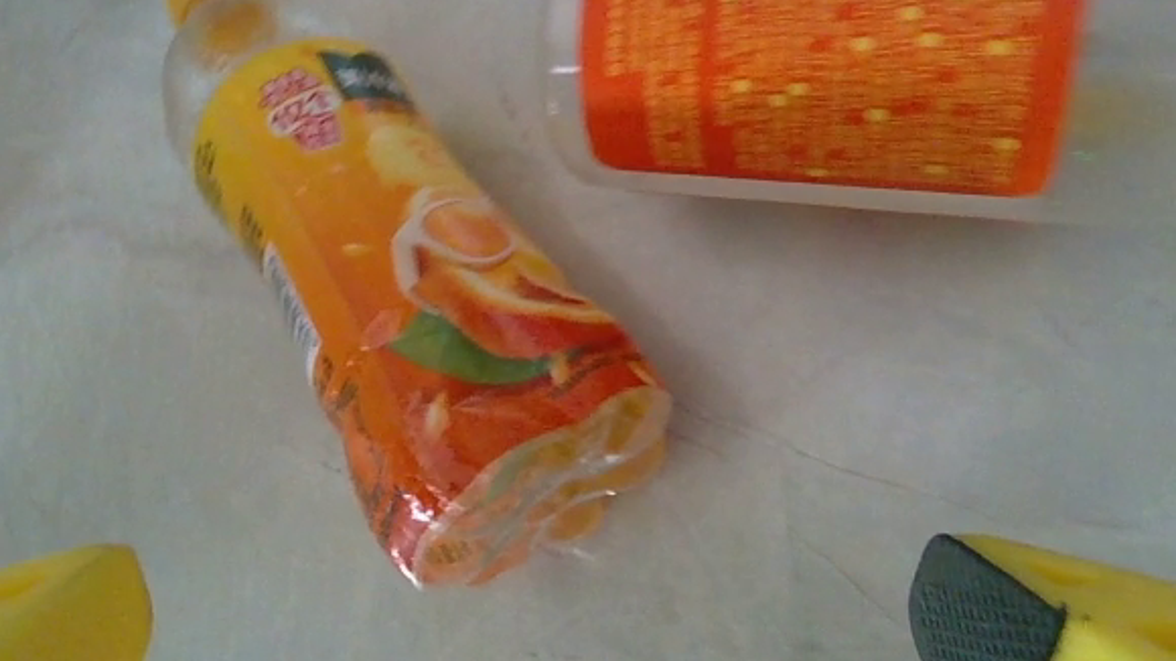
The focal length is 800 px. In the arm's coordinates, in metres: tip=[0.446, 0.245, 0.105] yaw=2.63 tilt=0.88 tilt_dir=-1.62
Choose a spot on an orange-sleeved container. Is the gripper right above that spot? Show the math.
Orange-sleeved container: pixel (822, 37)
Going straight down, the gripper lands at: (732, 558)
Error right in the image: about 0.037 m
Error up in the image: about 0.078 m
Image right, in the arm's axes = (cos(yaw), sin(yaw)) = (cos(2.63), sin(2.63)) = (-0.872, 0.490)
Image up, in the arm's axes = (-sin(yaw), cos(yaw)) = (-0.490, -0.872)
Move = error right * image right + error up * image up = 0.037 * (-0.872, 0.490) + 0.078 * (-0.490, -0.872) = (-0.070, -0.050) m
New position = tip + move = (0.446, 0.245) + (-0.070, -0.050) = (0.376, 0.195) m
Length of the move = sqrt((-0.070)^2 + (-0.050)^2) = 0.086 m
Lined up (within 0.02 m)? 0.086 >= 0.02, so no
